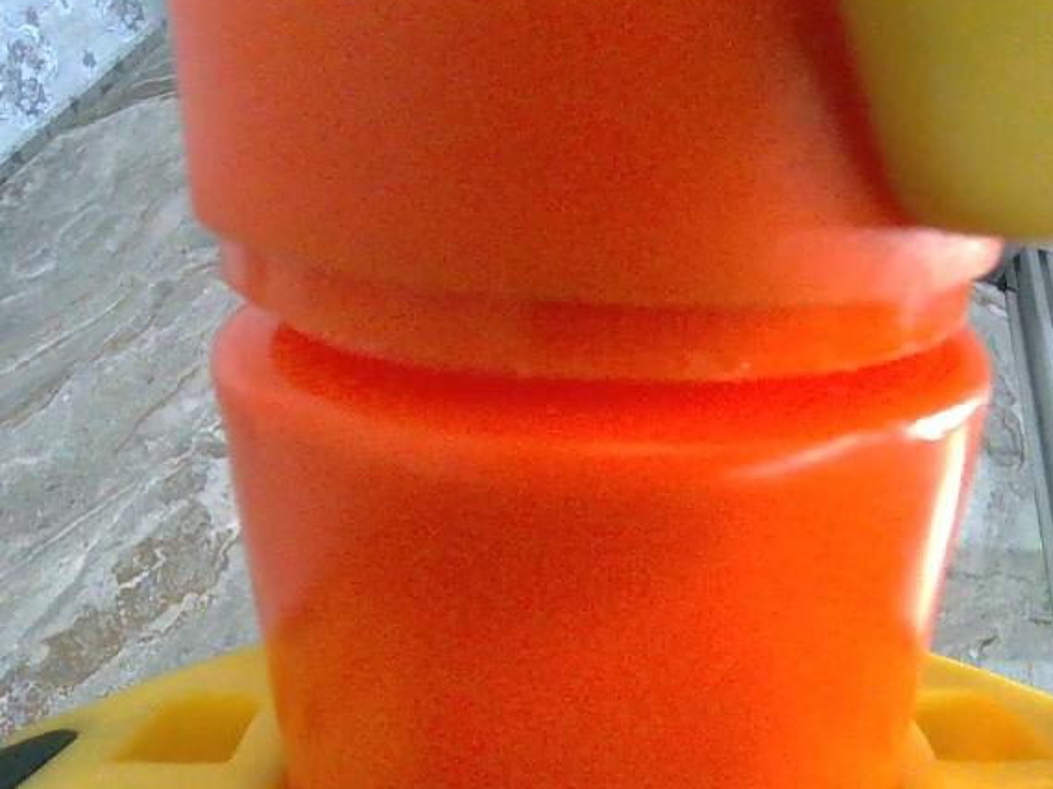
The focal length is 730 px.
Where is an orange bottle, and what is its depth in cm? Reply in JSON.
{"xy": [605, 376], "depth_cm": 4.6}
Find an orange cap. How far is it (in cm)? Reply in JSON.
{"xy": [558, 159], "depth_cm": 4.0}
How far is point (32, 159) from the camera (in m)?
0.474
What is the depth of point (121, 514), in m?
0.361
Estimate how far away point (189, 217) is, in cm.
47.3
